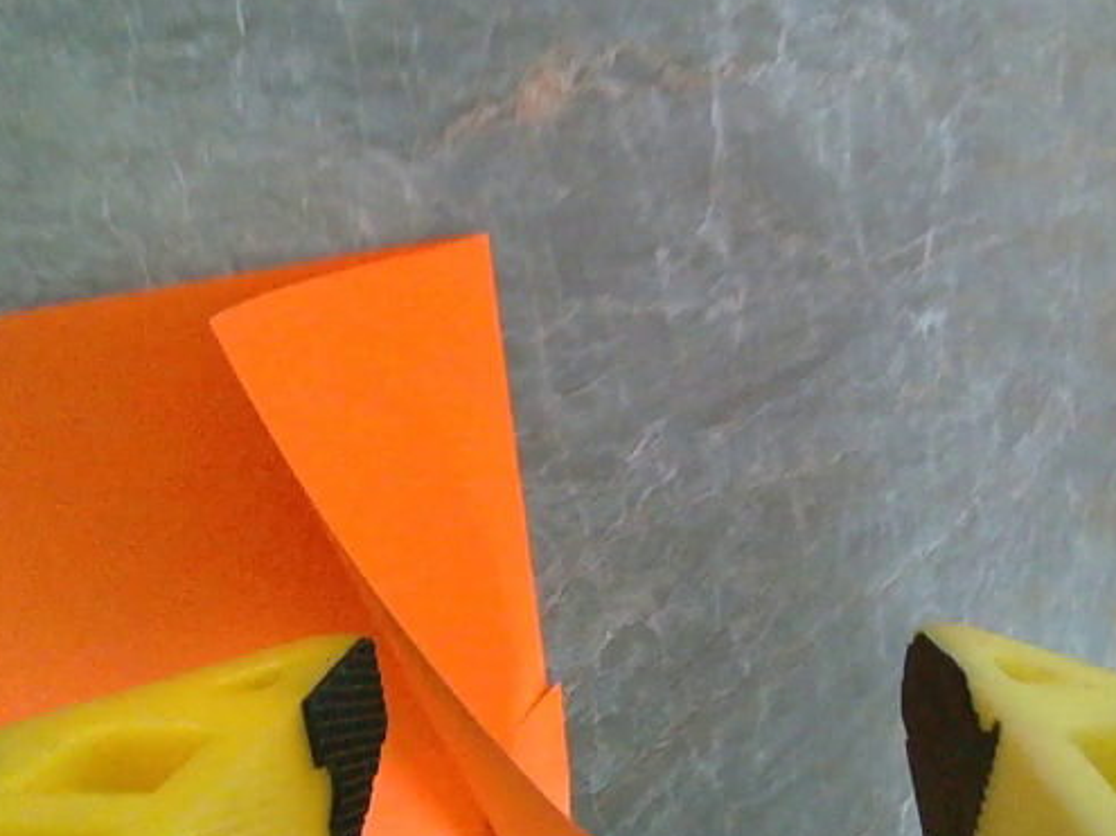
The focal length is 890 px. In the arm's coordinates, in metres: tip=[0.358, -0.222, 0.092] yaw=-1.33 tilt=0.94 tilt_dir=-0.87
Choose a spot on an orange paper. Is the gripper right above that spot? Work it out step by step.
Orange paper: pixel (228, 478)
Where the gripper would land: (272, 540)
Error right in the picture: about -0.006 m
Error up in the picture: about 0.012 m
Picture right, in the arm's axes = (cos(yaw), sin(yaw)) = (cos(-1.33), sin(-1.33)) = (0.238, -0.971)
Picture up, in the arm's axes = (-sin(yaw), cos(yaw)) = (0.971, 0.238)
Move = error right * picture right + error up * picture up = -0.006 * (0.238, -0.971) + 0.012 * (0.971, 0.238) = (0.010, 0.009) m
Goal = tip + move = (0.358, -0.222) + (0.010, 0.009) = (0.368, -0.213) m
Length of the move = sqrt(0.010^2 + 0.009^2) = 0.013 m
Lined up (within 0.02 m)? 0.013 < 0.02, so yes
